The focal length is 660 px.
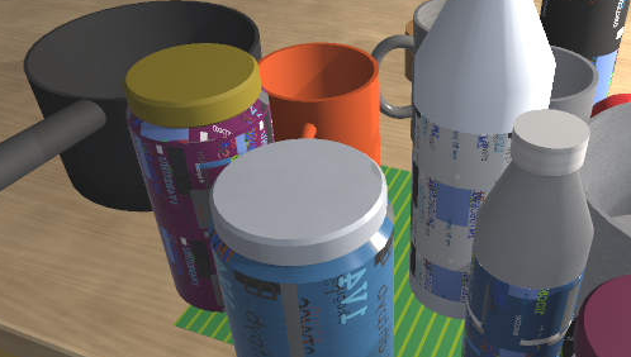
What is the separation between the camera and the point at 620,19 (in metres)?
0.500

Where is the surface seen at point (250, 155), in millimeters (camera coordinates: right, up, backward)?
(-31, 11, -325)

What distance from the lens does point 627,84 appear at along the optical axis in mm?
613

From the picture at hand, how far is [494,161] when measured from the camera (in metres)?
0.325

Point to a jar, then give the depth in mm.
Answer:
(307, 275), 280 mm

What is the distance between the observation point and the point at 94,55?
0.580 meters

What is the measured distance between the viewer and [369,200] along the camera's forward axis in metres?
0.289

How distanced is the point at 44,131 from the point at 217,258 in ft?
0.548

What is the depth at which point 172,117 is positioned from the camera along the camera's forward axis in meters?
0.331

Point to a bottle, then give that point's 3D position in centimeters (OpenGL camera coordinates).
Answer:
(526,266), at (8.9, -3.7, -27.3)

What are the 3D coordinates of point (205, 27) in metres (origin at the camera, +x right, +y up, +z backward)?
(-0.092, 0.128, -0.587)

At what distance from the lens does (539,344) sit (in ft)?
0.987

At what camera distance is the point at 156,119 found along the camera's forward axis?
1.097ft
